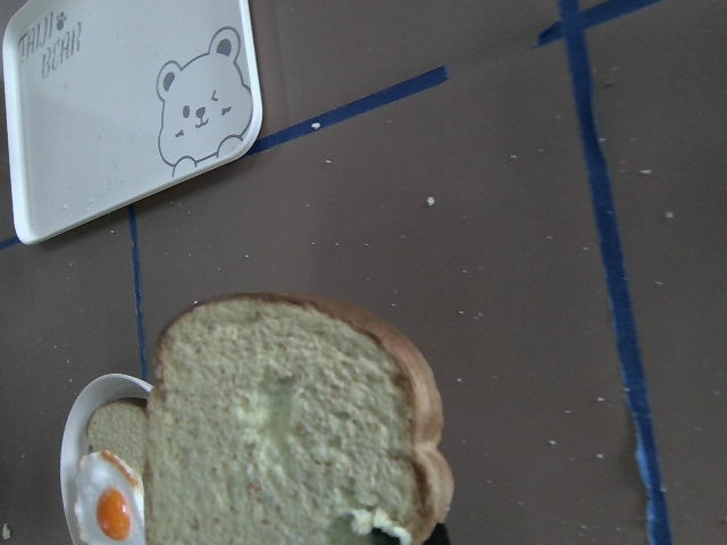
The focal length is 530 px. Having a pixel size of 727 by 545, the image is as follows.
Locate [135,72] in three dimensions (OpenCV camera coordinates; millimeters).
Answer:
(-210, -182, 481)

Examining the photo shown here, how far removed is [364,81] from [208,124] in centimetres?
14.9

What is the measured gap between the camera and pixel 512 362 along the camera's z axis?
0.953 ft

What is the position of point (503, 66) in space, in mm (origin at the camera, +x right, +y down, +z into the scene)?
(78, -115, 295)

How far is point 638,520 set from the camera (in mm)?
256

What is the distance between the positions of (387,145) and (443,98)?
45mm

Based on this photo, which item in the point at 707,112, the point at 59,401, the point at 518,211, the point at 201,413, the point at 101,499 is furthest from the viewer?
the point at 59,401

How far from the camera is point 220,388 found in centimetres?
18.2

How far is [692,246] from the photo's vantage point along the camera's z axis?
24.5 centimetres

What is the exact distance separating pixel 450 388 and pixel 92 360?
379 millimetres

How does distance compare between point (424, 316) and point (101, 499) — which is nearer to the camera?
point (424, 316)

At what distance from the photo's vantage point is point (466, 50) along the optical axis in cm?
30.8

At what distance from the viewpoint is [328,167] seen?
361 millimetres

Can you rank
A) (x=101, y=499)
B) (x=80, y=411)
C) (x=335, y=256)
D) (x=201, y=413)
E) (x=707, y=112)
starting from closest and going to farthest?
(x=201, y=413) < (x=707, y=112) < (x=335, y=256) < (x=101, y=499) < (x=80, y=411)

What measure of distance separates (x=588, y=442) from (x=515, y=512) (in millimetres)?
59

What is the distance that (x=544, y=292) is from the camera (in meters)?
0.282

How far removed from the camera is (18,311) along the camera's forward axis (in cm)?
59.8

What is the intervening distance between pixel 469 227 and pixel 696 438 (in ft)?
0.500

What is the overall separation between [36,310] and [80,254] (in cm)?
10.5

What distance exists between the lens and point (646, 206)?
0.256 metres

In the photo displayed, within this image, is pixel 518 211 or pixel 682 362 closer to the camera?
pixel 682 362

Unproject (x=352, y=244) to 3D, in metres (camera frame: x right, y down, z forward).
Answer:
(-0.008, -0.017, 0.350)

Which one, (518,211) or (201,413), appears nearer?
(201,413)
